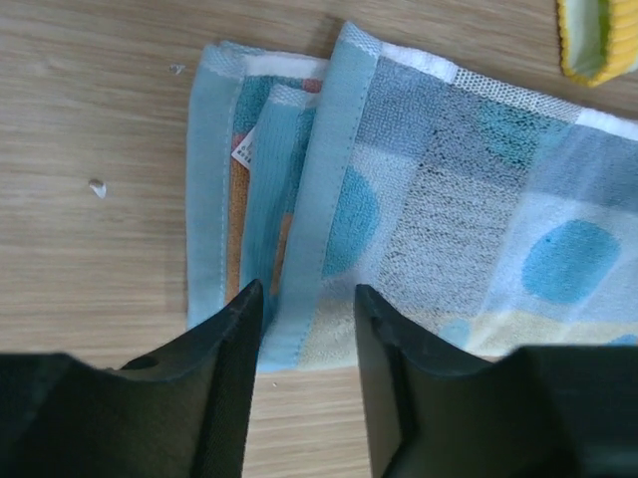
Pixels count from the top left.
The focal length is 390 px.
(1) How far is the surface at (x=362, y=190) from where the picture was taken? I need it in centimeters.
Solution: 14.4
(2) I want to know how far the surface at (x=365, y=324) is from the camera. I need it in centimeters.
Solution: 10.8
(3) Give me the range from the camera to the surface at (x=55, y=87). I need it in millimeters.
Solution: 123
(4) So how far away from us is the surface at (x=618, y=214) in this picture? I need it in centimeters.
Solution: 18.5
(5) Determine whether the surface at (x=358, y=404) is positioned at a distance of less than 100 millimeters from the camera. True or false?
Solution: false
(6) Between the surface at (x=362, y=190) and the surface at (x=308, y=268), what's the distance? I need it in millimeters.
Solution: 35
